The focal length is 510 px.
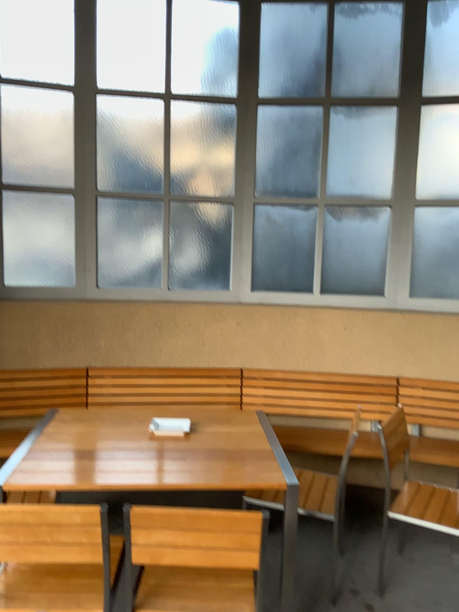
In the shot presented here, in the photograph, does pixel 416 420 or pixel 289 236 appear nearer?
pixel 416 420

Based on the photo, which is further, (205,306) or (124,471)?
(205,306)

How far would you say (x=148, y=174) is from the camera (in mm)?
3648

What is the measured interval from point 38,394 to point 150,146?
189cm

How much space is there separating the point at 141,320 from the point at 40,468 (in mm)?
1719

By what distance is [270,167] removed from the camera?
147 inches

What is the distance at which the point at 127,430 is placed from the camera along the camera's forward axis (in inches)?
97.0

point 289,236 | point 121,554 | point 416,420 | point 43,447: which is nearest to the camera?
point 121,554

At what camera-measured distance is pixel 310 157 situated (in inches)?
145

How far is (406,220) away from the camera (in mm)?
3627

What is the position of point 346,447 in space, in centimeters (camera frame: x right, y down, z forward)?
(54, 68, 232)

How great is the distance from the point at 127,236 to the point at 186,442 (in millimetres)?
1839

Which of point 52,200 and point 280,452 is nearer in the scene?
point 280,452

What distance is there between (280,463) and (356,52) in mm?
2895

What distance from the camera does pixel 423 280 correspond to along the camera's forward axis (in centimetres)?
366

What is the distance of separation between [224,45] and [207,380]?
2.38 meters

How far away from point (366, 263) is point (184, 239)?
135 cm

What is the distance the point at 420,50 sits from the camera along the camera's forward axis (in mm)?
3479

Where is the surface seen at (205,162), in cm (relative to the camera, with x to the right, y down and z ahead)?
(-17, -100, 369)

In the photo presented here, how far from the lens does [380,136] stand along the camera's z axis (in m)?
3.61

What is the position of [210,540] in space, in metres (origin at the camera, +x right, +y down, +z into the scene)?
(-0.06, 0.78, 1.63)

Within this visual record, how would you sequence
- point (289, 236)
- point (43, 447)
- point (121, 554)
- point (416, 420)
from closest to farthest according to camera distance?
point (121, 554) < point (43, 447) < point (416, 420) < point (289, 236)

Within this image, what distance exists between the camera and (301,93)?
11.9ft
